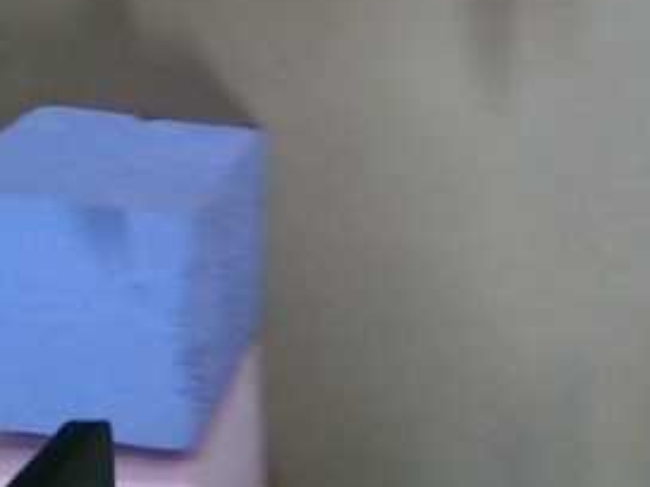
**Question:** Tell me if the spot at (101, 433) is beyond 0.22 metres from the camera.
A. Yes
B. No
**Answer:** B.

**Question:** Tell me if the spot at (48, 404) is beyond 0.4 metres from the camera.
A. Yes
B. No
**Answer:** B.

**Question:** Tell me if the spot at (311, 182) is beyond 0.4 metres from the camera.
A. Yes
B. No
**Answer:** B.

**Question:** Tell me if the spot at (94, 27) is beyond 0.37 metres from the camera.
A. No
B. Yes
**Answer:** A.

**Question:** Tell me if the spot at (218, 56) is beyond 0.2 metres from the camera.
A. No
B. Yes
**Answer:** B.

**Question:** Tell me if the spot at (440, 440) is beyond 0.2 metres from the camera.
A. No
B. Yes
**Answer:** B.

